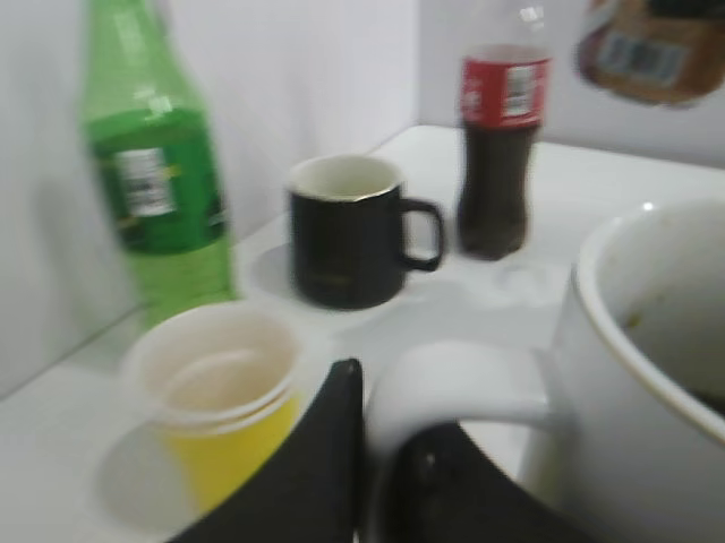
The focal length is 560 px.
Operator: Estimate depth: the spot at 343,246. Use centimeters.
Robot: approximately 37 centimeters
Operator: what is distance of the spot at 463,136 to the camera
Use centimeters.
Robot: approximately 42 centimeters
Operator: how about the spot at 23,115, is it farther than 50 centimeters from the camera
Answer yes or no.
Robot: no
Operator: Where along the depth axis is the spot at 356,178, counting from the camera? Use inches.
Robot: approximately 16 inches
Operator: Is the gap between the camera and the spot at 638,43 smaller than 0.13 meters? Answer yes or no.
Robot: no
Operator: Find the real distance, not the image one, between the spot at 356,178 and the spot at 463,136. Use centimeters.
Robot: approximately 9 centimeters
